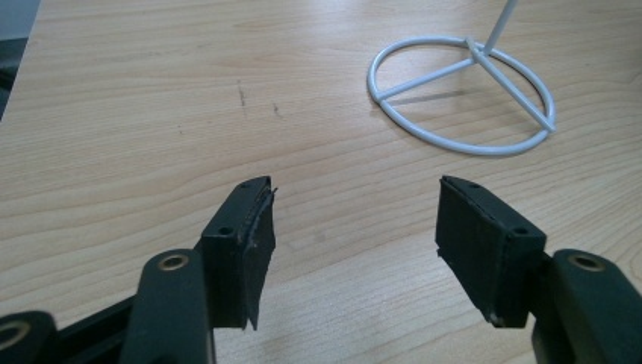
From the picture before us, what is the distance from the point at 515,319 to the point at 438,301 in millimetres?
81

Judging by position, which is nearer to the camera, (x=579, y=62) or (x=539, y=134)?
(x=539, y=134)

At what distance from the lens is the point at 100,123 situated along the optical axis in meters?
0.21

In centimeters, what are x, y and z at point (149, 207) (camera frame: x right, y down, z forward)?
(-9.1, 1.3, 17.3)

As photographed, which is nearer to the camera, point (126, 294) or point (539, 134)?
point (126, 294)

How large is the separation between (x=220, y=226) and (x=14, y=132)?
0.694ft

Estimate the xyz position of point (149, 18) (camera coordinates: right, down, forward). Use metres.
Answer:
(-0.152, -0.144, 0.288)

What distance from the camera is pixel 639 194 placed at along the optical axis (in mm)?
195

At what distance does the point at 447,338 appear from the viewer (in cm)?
14.1

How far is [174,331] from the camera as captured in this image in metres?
0.05

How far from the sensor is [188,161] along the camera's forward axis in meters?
0.19

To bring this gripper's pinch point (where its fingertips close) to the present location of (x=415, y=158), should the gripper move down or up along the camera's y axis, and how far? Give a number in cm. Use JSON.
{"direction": "up", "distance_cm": 2.2}

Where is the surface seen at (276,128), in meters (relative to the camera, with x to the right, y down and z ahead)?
(-0.029, -0.035, 0.213)

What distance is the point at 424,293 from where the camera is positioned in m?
0.15

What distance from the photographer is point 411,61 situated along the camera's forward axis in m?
0.27

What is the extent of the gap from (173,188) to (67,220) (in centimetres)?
5.3

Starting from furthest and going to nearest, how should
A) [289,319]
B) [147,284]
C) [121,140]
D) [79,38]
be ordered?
[79,38]
[121,140]
[289,319]
[147,284]

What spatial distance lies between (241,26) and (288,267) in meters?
0.23

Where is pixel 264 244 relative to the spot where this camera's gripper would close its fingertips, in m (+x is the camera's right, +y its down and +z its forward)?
(-0.025, 0.009, -0.025)

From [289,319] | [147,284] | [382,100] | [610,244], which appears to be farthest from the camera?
[382,100]

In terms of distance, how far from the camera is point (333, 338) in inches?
5.47

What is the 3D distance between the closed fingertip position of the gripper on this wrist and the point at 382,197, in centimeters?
7.5

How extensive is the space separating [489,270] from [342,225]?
10.2cm

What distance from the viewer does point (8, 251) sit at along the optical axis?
0.15 meters

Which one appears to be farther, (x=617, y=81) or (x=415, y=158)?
(x=617, y=81)

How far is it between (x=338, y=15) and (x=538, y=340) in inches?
12.09

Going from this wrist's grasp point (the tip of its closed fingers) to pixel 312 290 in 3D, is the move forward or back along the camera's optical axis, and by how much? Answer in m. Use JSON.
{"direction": "forward", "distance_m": 0.038}
